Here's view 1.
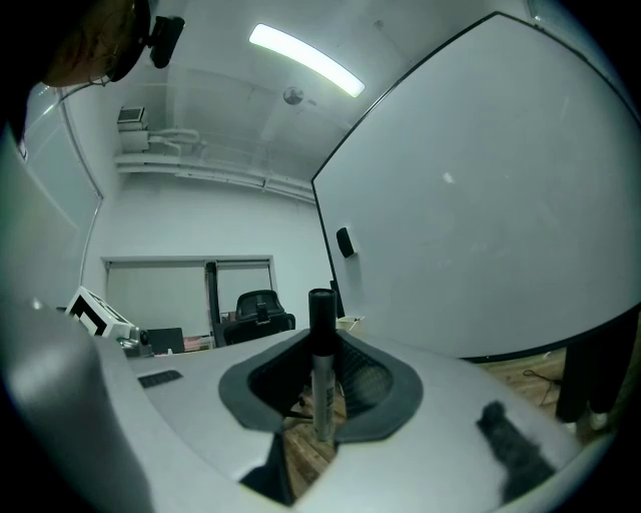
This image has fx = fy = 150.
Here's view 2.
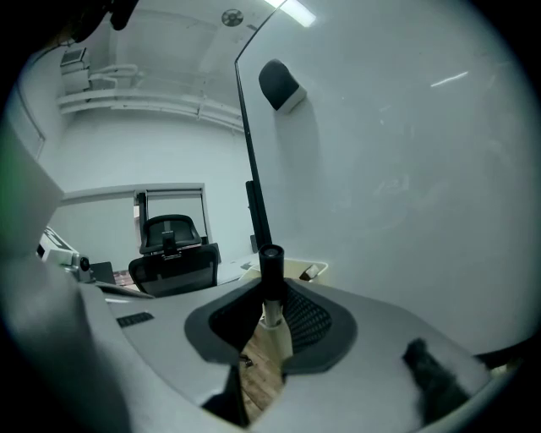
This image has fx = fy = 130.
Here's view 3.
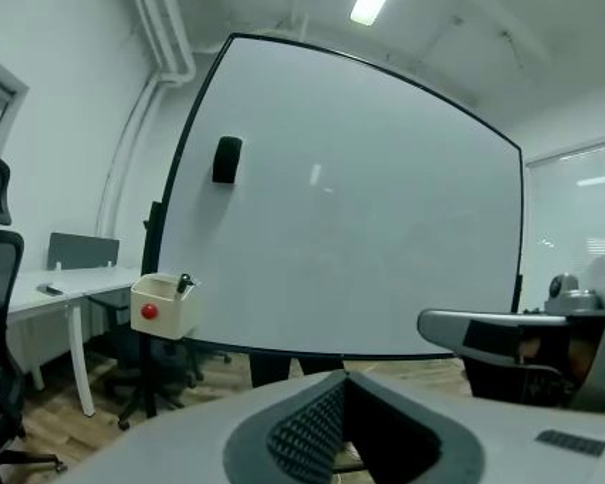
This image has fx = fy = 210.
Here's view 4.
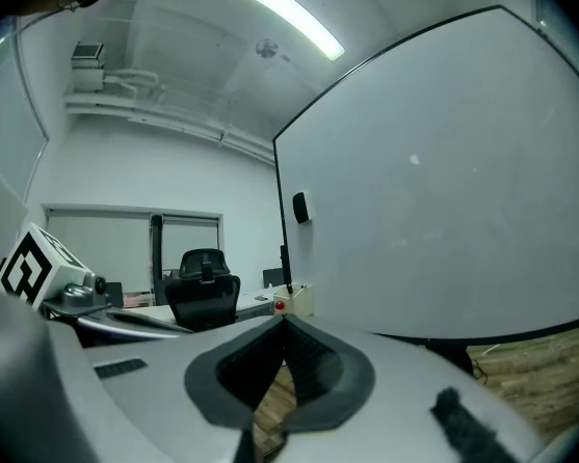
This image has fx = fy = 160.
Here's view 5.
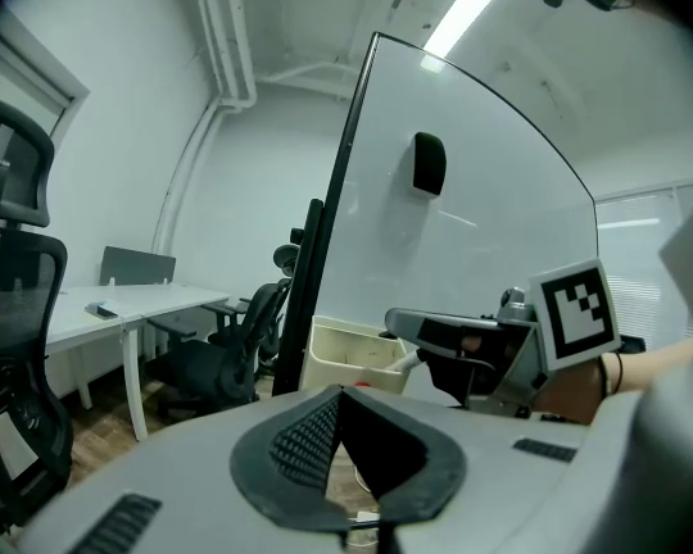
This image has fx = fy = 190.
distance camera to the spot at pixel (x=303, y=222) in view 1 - 2.56m
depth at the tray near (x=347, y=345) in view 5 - 0.24m
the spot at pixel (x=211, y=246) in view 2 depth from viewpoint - 0.74m
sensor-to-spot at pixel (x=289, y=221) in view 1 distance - 2.40m
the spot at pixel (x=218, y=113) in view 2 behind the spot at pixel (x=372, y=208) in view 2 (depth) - 1.42m
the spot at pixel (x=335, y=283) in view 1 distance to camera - 0.66m
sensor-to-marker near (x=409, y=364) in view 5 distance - 0.20m
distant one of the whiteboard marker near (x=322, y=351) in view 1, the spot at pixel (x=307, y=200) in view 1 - the spot at pixel (x=307, y=200) in view 1
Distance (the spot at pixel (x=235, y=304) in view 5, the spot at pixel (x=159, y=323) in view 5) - 1.11m
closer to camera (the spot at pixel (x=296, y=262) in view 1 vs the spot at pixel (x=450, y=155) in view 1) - the spot at pixel (x=450, y=155) in view 1
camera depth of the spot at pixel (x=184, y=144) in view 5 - 1.31m
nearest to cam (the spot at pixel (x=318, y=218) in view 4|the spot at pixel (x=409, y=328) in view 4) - the spot at pixel (x=409, y=328) in view 4
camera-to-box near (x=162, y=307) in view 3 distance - 0.38m
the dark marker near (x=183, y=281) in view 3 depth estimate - 0.39m
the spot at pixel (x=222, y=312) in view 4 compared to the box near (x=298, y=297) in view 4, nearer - the box near (x=298, y=297) in view 4
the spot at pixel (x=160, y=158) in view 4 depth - 1.51m
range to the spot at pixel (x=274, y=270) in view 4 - 2.15m
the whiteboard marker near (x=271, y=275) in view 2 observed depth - 0.09m
